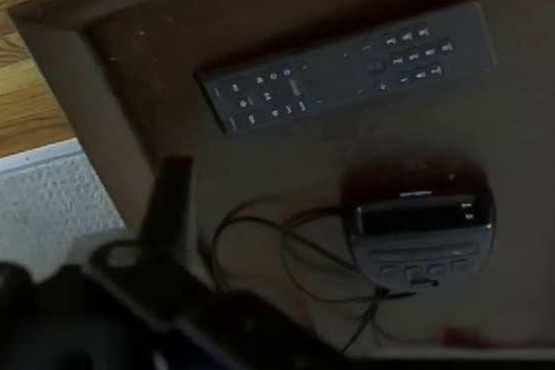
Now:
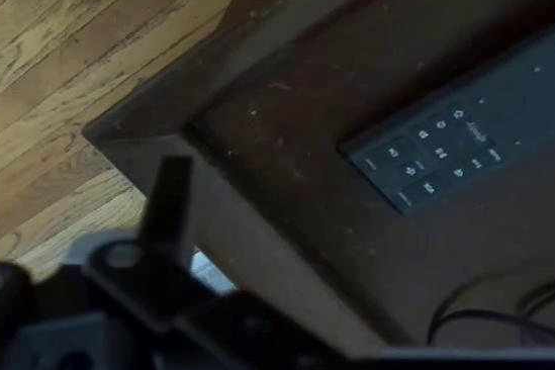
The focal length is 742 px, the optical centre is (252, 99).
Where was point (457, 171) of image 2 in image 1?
[274, 112]
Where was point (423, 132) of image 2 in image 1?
[259, 79]
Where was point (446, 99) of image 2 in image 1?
[281, 59]
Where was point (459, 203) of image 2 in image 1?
[267, 137]
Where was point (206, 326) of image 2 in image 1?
on the gripper
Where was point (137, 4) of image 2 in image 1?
out of view
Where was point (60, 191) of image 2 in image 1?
out of view
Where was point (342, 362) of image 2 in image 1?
on the gripper
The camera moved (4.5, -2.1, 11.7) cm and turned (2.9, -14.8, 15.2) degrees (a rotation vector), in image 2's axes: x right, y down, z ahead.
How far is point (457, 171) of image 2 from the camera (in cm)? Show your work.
In image 1: (274, 112)
Lens distortion: small
Without the rotation = (274, 112) rotated by (-2.9, 14.8, -15.2) degrees = (478, 118)
Parallax in y = 118 - 171 = -53 px
Pixels from centre = 118 - 99 = 19 px
Depth = (focal length × move down - pixels from centre × move ahead) / parallax = (742 × (-2.1) - 19 × 11.7) / (-53) = (-1558.2 - 222.3) / (-53) = -1780.5 / (-53) = 33.6 cm
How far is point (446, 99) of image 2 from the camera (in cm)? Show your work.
In image 1: (281, 59)
Lens distortion: small
Without the rotation = (281, 59) rotated by (-2.9, 14.8, -15.2) degrees = (470, 63)
Parallax in y = 63 - 99 = -36 px
Pixels from centre = 63 - 99 = -36 px
Depth = (focal length × move down - pixels from centre × move ahead) / parallax = (742 × (-2.1) - (-36) × 11.7) / (-36) = (-1558.2 - (-421.2)) / (-36) = -1137 / (-36) = 31.6 cm
